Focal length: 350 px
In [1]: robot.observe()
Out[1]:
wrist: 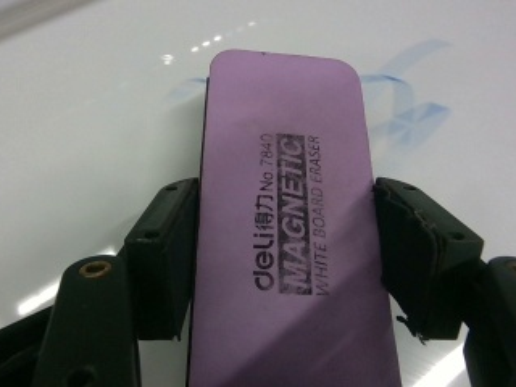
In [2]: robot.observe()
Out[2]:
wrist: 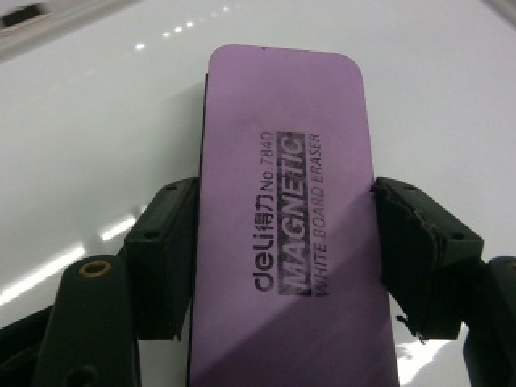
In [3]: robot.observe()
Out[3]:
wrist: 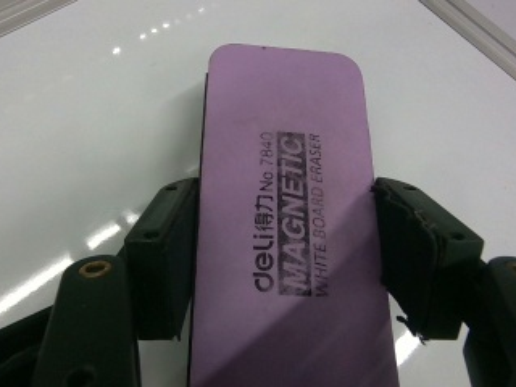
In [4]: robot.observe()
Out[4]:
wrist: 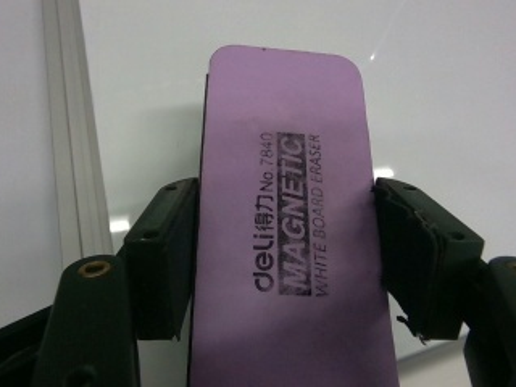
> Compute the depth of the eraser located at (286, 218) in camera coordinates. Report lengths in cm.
8.6cm
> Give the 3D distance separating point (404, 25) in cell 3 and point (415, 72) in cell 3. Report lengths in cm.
2.8cm
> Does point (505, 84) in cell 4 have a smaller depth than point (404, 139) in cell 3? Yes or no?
no
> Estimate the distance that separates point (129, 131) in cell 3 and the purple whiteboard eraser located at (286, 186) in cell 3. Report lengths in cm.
7.3cm
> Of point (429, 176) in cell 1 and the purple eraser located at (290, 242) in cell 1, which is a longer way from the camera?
point (429, 176) in cell 1
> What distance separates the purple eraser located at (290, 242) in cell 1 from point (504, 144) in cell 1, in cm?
11.6cm
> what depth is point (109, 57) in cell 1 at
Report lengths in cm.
15.3cm
